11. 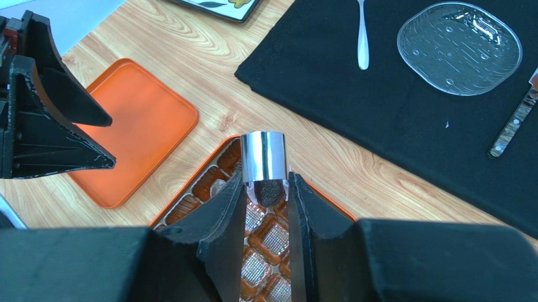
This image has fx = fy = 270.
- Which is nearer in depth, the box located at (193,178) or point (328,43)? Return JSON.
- {"estimate": "box located at (193,178)"}
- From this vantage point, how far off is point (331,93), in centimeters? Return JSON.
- {"estimate_cm": 37.9}
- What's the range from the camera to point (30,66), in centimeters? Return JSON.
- {"estimate_cm": 18.6}
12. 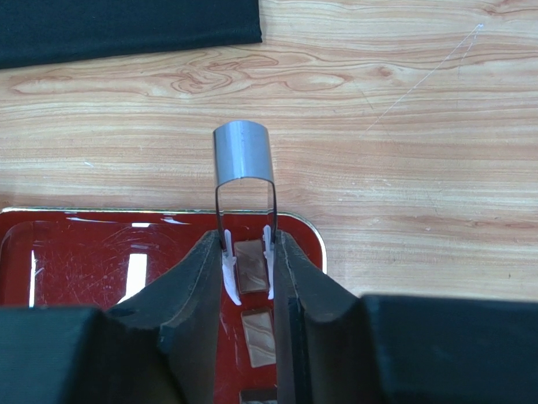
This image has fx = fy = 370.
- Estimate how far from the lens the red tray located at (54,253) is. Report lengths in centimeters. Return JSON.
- {"estimate_cm": 25.7}
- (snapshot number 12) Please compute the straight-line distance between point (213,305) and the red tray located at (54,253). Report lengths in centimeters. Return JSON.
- {"estimate_cm": 19.2}
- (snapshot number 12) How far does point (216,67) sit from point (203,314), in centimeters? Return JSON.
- {"estimate_cm": 22.7}
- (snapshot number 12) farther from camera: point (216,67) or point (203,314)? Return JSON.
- {"estimate": "point (216,67)"}
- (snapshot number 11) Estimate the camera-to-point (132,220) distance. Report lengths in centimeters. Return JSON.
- {"estimate_cm": 35.6}
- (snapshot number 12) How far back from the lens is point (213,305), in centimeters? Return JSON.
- {"estimate_cm": 12.1}
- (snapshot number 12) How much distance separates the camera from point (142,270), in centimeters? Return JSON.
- {"estimate_cm": 25.8}
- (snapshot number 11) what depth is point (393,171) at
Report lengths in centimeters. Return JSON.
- {"estimate_cm": 34.3}
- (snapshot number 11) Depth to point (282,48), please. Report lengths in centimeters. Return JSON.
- {"estimate_cm": 41.4}
